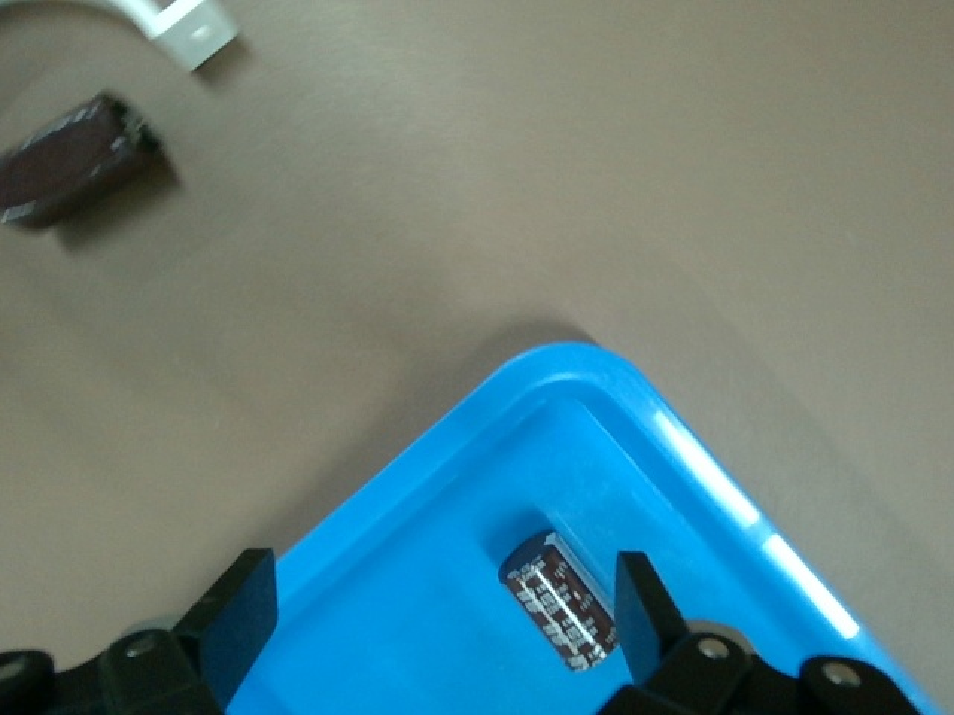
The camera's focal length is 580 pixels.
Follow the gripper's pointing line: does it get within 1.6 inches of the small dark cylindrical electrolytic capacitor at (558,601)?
No.

